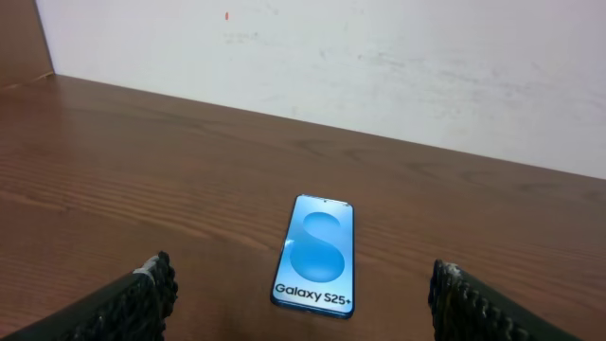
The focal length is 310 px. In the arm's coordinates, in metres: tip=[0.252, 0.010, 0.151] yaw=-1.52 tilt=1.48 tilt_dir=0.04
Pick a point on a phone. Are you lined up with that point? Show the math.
Phone: at (312, 288)
Going straight down, the gripper lands: below the image
Offset right in the image ~ 0.031 m
Offset up in the image ~ 0.119 m
Image right, in the arm's axes = (cos(yaw), sin(yaw)) = (cos(-1.52), sin(-1.52)) = (0.051, -0.999)
Image up, in the arm's axes = (-sin(yaw), cos(yaw)) = (0.999, 0.051)
Move = offset right * image right + offset up * image up = 0.031 * (0.051, -0.999) + 0.119 * (0.999, 0.051) = (0.120, -0.025) m
New position = tip + move = (0.252, 0.010) + (0.120, -0.025) = (0.372, -0.015) m
Length of the move = sqrt(0.120**2 + (-0.025)**2) = 0.123 m
Lined up (within 0.02 m)? 0.123 >= 0.02, so no
